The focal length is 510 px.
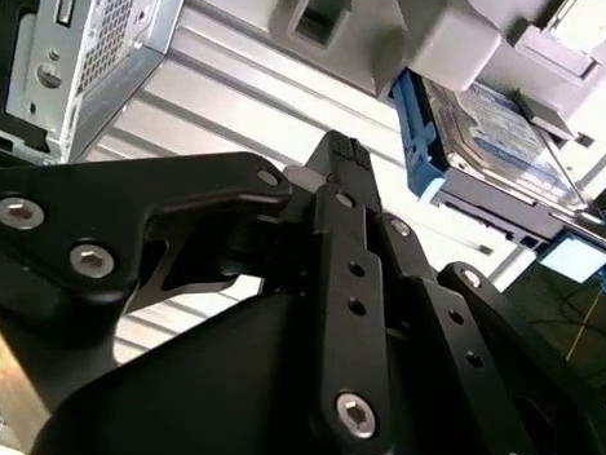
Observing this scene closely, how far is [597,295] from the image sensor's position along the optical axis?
1537mm

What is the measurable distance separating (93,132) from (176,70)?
12.9 cm

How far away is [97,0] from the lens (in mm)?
170

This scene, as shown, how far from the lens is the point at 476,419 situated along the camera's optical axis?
0.241 feet

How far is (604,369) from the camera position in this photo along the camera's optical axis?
1.733 m

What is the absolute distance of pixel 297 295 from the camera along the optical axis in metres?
0.093

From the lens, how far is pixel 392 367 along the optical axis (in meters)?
0.087

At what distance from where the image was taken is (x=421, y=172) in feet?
0.717

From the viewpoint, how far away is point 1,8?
17.4 cm

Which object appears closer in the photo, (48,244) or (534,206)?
(48,244)

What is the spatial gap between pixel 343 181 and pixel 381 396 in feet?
0.247

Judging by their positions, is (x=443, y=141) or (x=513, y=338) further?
(x=443, y=141)

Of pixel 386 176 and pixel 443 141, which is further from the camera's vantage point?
pixel 386 176

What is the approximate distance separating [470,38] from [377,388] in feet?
0.538

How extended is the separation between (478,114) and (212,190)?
0.222 metres

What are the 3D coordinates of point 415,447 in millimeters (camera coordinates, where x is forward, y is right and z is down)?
(75, 16, 32)

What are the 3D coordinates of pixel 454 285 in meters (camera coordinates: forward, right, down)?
(0.118, 0.035, 0.013)

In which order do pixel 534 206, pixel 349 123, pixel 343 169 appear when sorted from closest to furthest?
pixel 343 169
pixel 534 206
pixel 349 123

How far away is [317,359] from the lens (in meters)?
0.071

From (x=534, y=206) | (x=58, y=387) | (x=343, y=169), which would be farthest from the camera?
(x=534, y=206)

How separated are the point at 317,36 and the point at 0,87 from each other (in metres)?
0.176

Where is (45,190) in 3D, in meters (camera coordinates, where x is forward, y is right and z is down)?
(0.079, -0.040, -0.006)

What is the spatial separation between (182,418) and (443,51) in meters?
0.177
